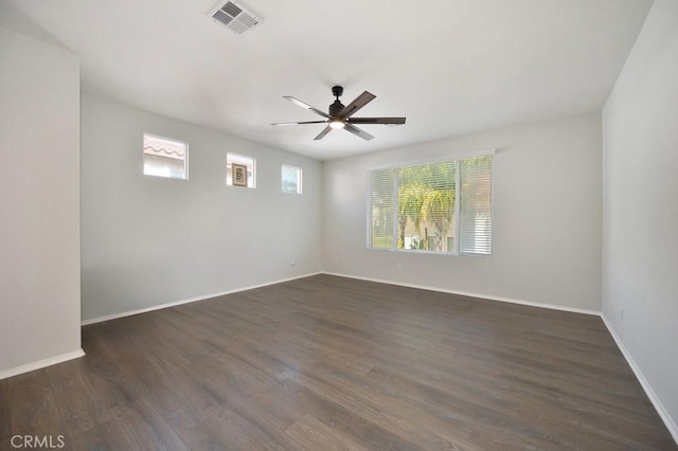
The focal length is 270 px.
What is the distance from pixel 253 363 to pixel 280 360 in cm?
23

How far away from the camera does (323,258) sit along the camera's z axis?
6.81 metres

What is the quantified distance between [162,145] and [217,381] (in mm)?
3541

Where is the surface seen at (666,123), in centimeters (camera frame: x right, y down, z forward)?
(210, -66, 171)

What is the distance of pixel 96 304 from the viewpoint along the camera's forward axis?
3387 mm

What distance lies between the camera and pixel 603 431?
1622 mm

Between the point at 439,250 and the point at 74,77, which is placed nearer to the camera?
the point at 74,77

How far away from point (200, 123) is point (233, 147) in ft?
2.30

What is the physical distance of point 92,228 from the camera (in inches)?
132

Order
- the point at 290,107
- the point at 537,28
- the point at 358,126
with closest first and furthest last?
the point at 537,28 → the point at 290,107 → the point at 358,126

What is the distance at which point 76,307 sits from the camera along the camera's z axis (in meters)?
2.52

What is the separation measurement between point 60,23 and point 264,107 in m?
1.90

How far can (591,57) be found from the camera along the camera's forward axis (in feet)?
8.18

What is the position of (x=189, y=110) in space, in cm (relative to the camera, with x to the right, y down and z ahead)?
(-210, -161, 375)

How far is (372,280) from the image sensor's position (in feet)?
19.4

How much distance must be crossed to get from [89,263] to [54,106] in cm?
189

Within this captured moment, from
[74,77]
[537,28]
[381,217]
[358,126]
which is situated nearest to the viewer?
[537,28]

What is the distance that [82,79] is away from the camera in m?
2.97

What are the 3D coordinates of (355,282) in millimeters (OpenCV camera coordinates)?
(355, 1224, 5770)

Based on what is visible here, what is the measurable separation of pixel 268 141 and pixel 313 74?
8.42 ft

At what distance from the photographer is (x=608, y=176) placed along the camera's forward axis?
3258mm

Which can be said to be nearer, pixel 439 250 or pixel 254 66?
pixel 254 66
